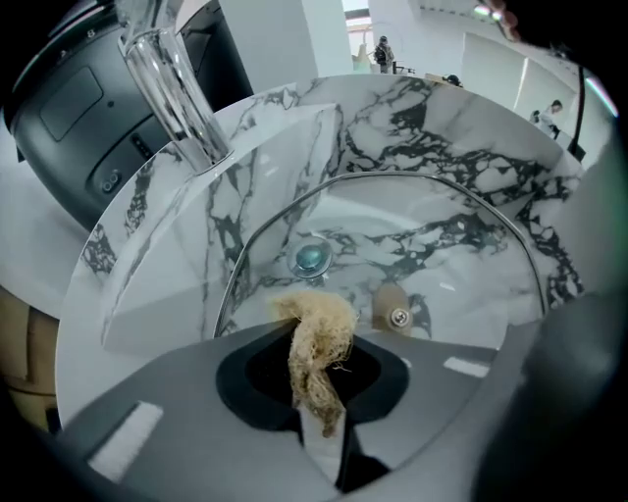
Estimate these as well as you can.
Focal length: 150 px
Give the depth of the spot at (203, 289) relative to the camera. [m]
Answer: Its depth is about 0.123 meters.
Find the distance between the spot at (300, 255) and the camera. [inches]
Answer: It's 7.8 inches away.
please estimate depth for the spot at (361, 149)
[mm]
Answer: It's roughly 219 millimeters from the lens.
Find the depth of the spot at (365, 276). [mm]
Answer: 163 millimeters, roughly.
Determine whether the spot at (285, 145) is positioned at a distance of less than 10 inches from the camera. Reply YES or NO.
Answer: YES
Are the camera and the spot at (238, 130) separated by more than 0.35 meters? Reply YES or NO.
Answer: NO
